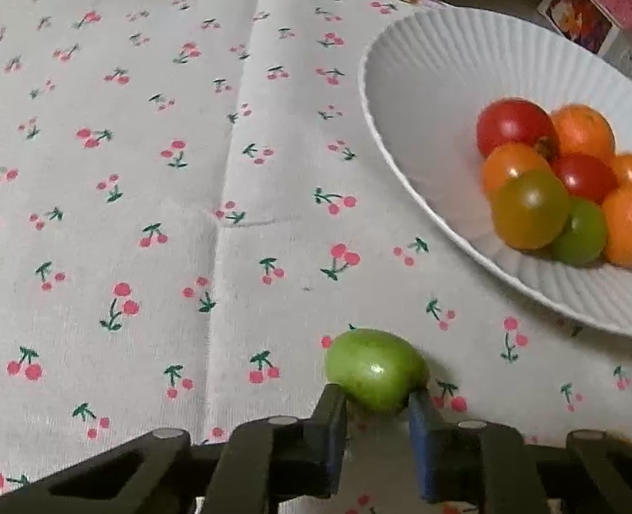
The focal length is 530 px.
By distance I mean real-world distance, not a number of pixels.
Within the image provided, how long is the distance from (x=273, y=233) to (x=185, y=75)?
0.361 feet

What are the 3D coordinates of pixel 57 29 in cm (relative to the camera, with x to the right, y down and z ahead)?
(-15.6, -13.4, 26.4)

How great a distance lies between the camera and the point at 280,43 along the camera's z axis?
0.921 feet

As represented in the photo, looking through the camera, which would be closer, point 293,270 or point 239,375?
point 239,375

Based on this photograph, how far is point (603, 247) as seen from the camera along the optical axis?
196 millimetres

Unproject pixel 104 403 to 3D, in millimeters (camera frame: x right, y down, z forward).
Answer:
(-70, 47, 158)

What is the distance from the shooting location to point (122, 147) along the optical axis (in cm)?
22.2

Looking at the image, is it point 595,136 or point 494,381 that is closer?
point 494,381

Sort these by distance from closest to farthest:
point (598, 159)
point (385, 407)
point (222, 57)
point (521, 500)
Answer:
point (521, 500) → point (385, 407) → point (598, 159) → point (222, 57)

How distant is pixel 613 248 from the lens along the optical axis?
0.196 meters

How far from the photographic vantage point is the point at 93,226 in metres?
0.196

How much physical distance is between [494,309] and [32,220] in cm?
19.3

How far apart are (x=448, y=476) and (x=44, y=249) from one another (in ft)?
0.544

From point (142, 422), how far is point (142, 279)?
54 mm

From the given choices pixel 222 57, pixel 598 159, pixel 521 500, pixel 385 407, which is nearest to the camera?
pixel 521 500

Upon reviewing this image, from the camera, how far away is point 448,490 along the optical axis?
0.098 m

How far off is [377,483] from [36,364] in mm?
122

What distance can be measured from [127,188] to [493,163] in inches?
6.03

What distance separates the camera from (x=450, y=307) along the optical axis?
0.205 m

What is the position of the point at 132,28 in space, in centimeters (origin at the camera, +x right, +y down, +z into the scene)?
(-10.9, -13.3, 27.4)

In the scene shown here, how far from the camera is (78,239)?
19.1 cm

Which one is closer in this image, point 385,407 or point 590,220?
point 385,407

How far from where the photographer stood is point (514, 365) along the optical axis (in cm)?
19.5
